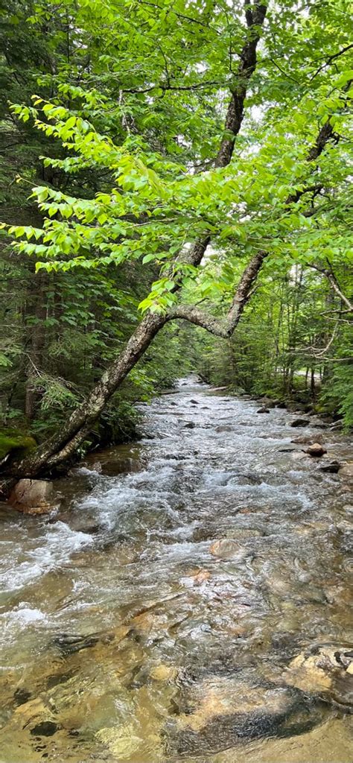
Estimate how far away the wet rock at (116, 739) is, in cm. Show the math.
Endpoints: (103, 728), (128, 759)
Actual span: about 27.8 cm
Span in the image = sqrt((128 - 103)^2 + (759 - 728)^2) = 40 px
Focal length: about 390 px
Depth = focal length * actual span / span in the image = 390 * 27.8 / 40 = 271.1 cm
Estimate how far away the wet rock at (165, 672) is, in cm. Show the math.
Endpoints: (150, 672), (178, 674)
Actual span: about 24.0 cm
Span in the image = sqrt((178 - 150)^2 + (674 - 672)^2) = 28 px
Depth = focal length * actual span / span in the image = 390 * 24.0 / 28 = 334.3 cm
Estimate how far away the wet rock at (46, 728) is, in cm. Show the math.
Endpoints: (30, 729), (59, 729)
Actual span: about 20.2 cm
Span in the image = 59 - 30 = 29 px
Depth = focal length * actual span / span in the image = 390 * 20.2 / 29 = 271.7 cm
